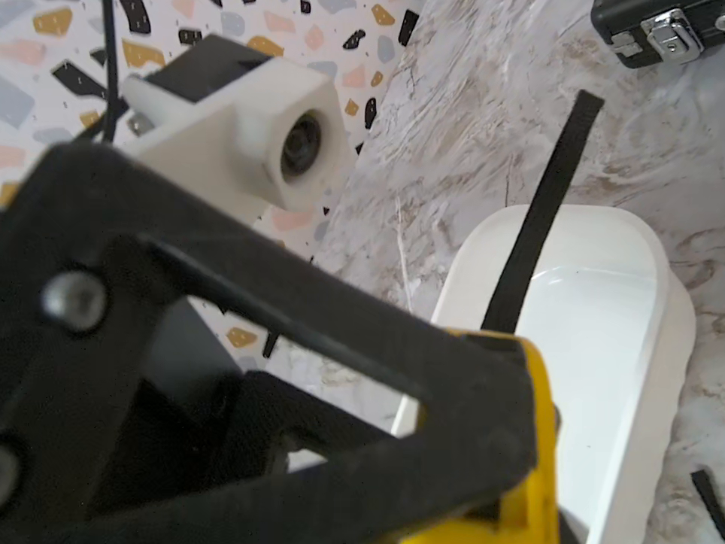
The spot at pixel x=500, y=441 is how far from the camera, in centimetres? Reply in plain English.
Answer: The distance from the camera to the spot at pixel x=500, y=441 is 6.4 cm.
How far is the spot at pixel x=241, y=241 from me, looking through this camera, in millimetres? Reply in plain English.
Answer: The distance from the camera to the spot at pixel x=241, y=241 is 78 mm.
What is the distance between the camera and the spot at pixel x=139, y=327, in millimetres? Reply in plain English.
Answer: The spot at pixel x=139, y=327 appears at a camera distance of 81 mm.
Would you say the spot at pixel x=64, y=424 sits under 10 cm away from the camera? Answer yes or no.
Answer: Yes.
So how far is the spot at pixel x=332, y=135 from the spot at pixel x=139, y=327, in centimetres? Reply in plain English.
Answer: The actual distance between the spot at pixel x=332, y=135 and the spot at pixel x=139, y=327 is close to 10.1 cm.
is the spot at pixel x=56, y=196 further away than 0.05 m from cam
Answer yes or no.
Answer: Yes.
